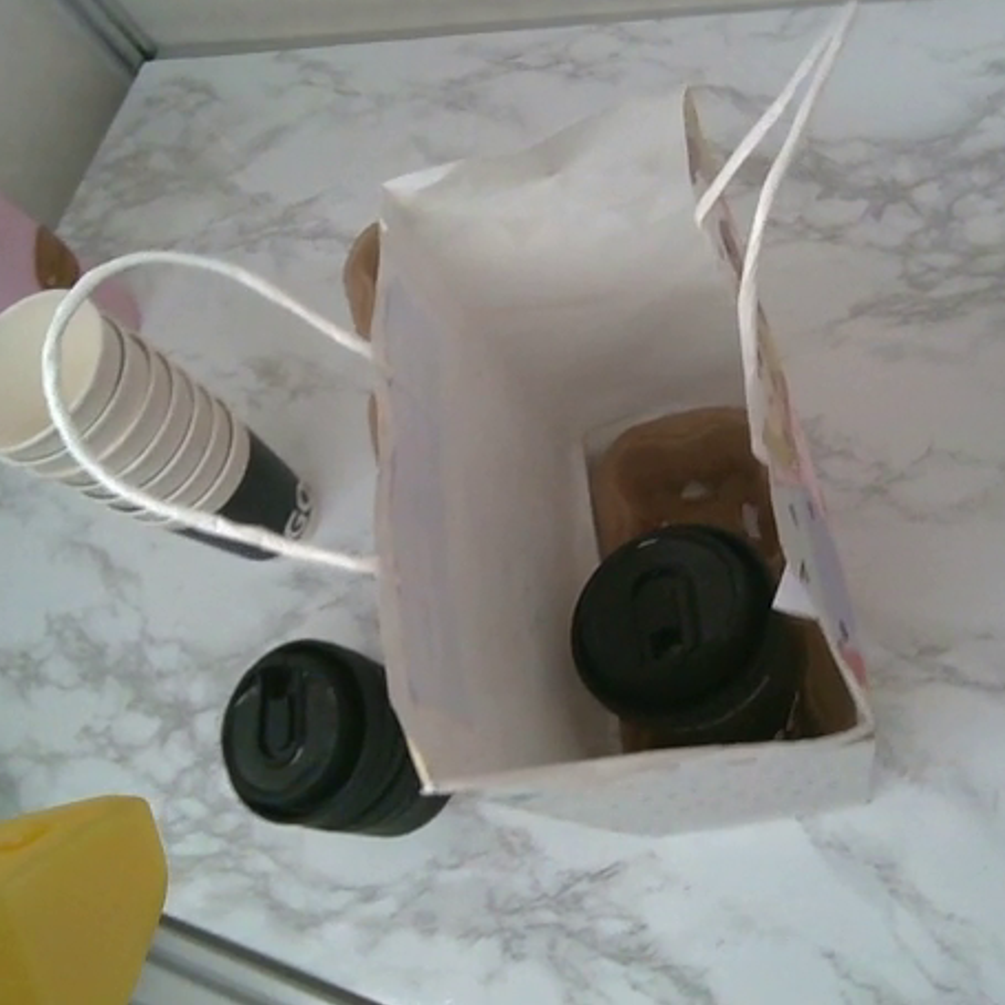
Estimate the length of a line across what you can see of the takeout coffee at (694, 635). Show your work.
True size: about 8.7 cm
Endpoints: (572, 641), (790, 631)
Size in pixels = sqrt((790 - 572)^2 + (641 - 631)^2) = 218 px
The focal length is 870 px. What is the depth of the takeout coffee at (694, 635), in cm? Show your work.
Distance from the camera = focal length * true size / size in pixels = 870 * 8.7 / 218 = 34.7 cm
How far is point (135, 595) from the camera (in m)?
0.61
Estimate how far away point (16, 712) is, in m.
0.60
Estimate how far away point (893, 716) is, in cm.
43.8
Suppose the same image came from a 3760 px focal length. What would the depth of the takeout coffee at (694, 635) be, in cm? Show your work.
Distance from the camera = focal length * true size / size in pixels = 3760 * 8.7 / 218 = 150.1 cm
